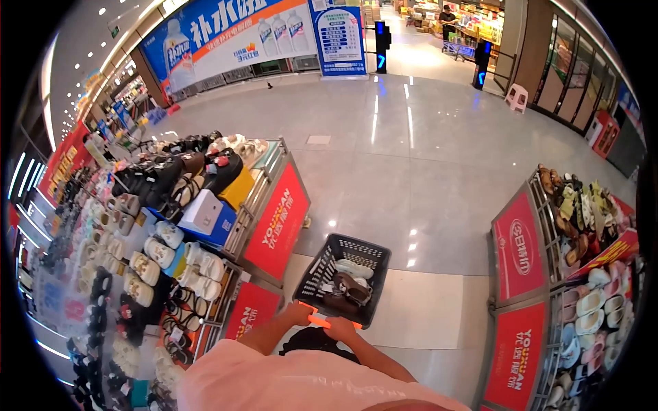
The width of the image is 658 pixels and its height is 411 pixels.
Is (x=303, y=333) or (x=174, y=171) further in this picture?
(x=303, y=333)

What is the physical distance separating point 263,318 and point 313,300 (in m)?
0.354

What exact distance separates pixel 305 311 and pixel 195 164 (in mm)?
873

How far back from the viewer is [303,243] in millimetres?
1762

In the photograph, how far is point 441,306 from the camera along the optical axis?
128.6 centimetres

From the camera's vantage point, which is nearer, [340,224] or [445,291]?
[445,291]

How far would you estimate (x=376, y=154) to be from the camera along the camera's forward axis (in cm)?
215.4

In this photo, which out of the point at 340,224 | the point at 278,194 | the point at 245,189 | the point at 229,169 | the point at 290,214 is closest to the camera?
the point at 229,169

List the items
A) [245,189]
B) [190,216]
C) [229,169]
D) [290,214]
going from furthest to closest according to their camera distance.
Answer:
[290,214] > [245,189] > [229,169] > [190,216]

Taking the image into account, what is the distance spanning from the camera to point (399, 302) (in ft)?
4.349

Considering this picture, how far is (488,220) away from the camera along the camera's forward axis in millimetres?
1585

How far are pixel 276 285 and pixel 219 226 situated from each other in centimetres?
68.6

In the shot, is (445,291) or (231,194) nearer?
(231,194)

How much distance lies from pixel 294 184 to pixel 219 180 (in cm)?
63.2

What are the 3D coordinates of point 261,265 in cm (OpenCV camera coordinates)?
(-40.1, 34.6, 115.5)

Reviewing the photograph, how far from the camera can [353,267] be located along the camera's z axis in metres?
1.416

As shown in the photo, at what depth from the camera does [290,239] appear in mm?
1486

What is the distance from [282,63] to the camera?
12.520 ft

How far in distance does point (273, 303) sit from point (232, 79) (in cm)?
557.4

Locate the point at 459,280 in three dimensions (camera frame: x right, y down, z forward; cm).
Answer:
(105.5, 60.0, 140.5)

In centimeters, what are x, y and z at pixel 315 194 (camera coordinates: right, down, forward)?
(-14.6, -11.1, 202.4)

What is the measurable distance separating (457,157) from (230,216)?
2.144 meters

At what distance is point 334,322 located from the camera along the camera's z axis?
0.625 m
